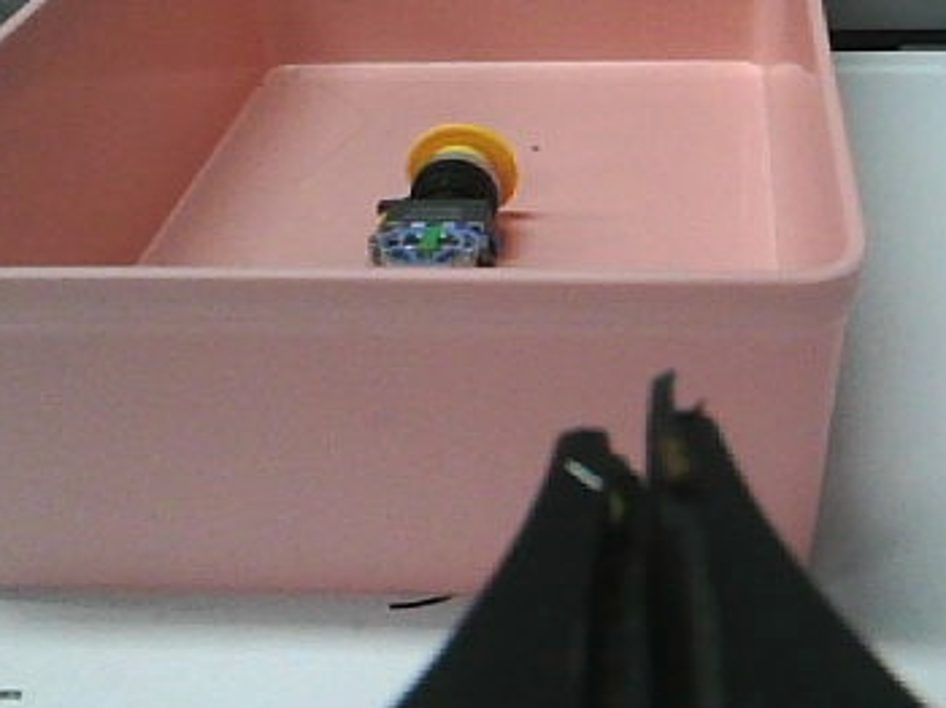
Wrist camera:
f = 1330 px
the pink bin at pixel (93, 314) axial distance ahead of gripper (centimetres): 15
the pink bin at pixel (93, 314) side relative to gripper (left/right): left
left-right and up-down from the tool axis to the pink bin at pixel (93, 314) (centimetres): left 11 / down 6
